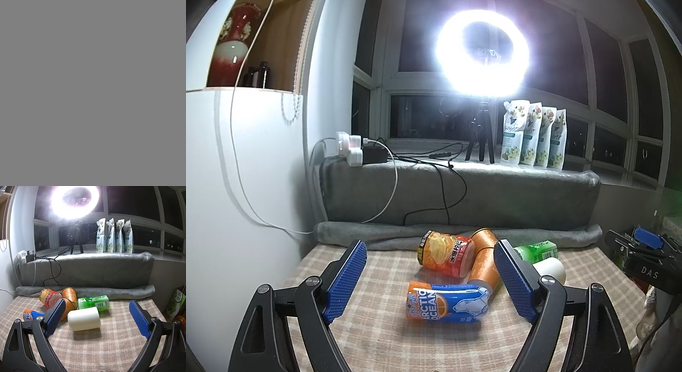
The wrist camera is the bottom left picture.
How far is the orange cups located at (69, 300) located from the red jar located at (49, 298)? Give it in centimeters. 8.0
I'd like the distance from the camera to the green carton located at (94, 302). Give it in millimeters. 315
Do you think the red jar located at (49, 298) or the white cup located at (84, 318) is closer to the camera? white cup
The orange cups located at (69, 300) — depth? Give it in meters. 0.318
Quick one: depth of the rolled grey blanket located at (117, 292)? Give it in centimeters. 38.0
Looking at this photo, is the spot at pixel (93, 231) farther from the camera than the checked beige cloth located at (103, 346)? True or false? true
